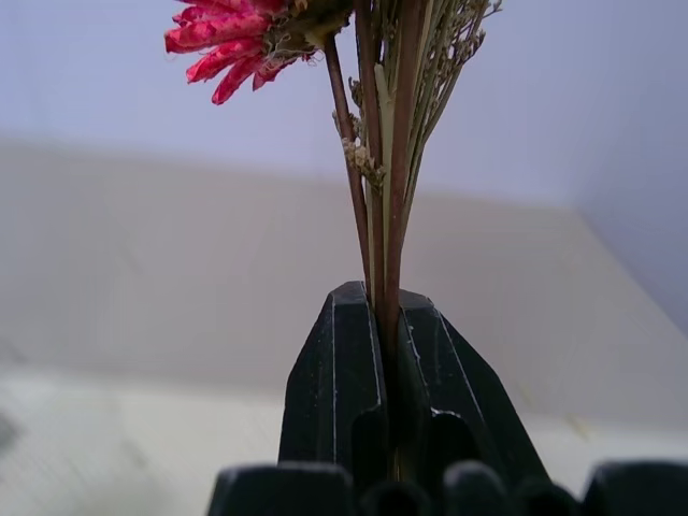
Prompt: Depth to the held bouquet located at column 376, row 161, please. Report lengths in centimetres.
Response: around 8.0 cm

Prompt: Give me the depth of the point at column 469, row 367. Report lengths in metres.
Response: around 0.069 m

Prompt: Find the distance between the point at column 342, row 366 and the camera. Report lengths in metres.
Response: around 0.067 m

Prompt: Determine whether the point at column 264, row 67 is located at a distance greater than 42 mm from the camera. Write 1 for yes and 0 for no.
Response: 1

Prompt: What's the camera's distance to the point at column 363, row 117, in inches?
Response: around 3.2 in

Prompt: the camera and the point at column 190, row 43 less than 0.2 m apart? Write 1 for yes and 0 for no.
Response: 1

